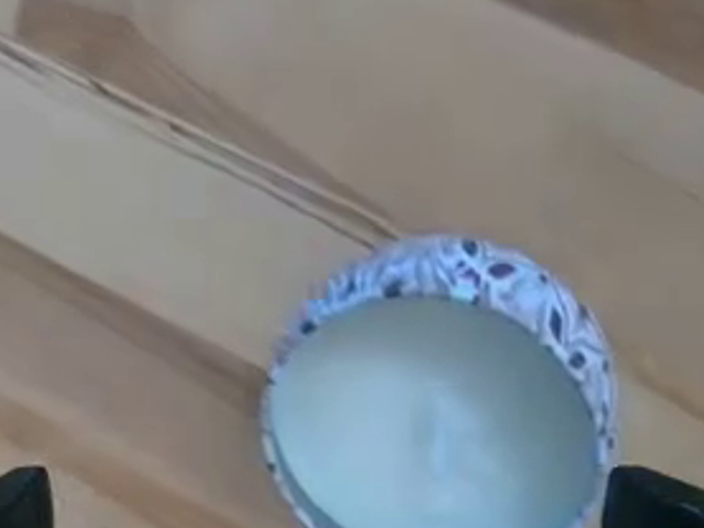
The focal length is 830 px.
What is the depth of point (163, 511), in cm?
21.5
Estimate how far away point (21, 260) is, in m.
0.20
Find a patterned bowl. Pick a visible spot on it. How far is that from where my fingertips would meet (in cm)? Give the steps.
Where the fingertips would meet: at (347, 500), depth ≈ 10.9 cm
Patterned bowl: at (438, 415), depth ≈ 14.7 cm
Ahead = object depth - fingertip depth = 14.7 - 10.9 = 3.8 cm
Right of the fingertips ≈ 2.0 cm
Down from the fingertips ≈ -0.9 cm
Straight-line distance = √(ahead² + right² + down²) = √(3.8² + 2.0² + (-0.9)²) = 4.4 cm
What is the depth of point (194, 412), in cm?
19.8
